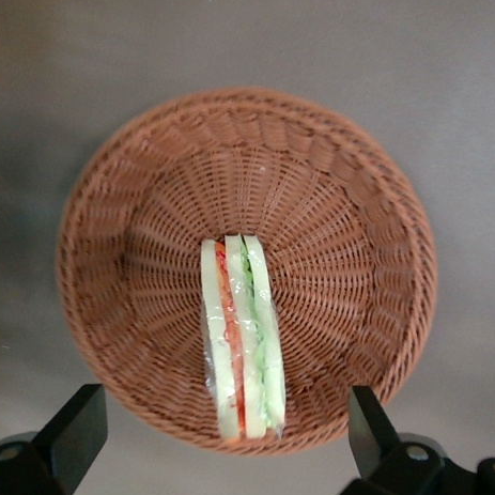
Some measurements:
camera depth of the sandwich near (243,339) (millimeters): 289
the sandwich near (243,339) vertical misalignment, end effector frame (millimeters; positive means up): -24
